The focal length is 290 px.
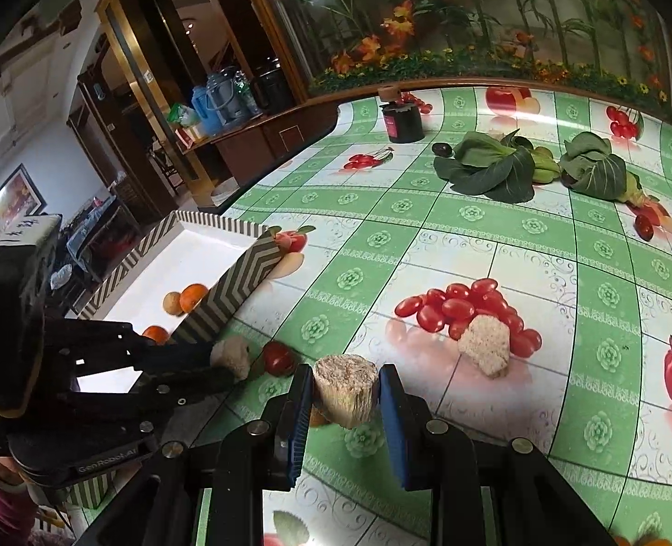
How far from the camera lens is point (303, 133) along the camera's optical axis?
4.492ft

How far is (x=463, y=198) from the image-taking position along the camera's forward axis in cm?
25.4

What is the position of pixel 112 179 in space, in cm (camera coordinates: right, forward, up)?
(-341.8, 323.0, 155.1)

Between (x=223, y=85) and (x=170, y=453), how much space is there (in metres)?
1.684

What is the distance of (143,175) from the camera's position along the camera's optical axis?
9.533 feet

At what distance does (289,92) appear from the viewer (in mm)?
1231

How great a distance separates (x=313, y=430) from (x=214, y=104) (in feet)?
5.429

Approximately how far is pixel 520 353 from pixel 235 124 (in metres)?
1.660

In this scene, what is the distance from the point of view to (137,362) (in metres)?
0.140

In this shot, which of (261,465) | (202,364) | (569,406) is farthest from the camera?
(202,364)

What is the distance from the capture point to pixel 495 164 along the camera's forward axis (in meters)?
0.241

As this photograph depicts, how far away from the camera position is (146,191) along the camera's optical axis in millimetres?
2966

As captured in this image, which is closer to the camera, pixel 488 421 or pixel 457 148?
pixel 488 421

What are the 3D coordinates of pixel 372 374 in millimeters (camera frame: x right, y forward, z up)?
(15, 112, -42)

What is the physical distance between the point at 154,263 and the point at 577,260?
1.598ft

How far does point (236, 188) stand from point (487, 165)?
185.3 cm

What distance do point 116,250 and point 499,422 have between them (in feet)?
14.075

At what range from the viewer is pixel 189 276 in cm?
30.0

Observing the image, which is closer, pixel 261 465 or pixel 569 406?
pixel 261 465

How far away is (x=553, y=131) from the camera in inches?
11.86

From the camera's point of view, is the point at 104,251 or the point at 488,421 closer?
the point at 488,421

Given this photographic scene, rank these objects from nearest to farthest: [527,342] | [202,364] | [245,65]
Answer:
[527,342]
[202,364]
[245,65]

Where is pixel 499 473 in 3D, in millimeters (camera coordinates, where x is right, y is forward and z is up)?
(47, 56, -55)
